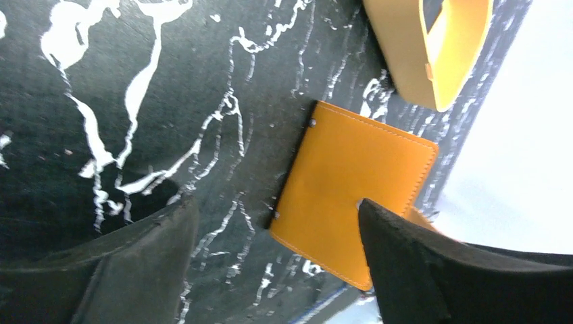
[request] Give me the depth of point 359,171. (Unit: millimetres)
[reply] 189mm
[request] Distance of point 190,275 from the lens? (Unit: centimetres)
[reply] 18.2cm
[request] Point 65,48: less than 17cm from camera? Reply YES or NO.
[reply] YES
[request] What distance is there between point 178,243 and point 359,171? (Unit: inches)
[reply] 4.7in
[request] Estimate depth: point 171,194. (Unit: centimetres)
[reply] 14.8cm
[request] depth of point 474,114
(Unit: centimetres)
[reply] 61.0cm
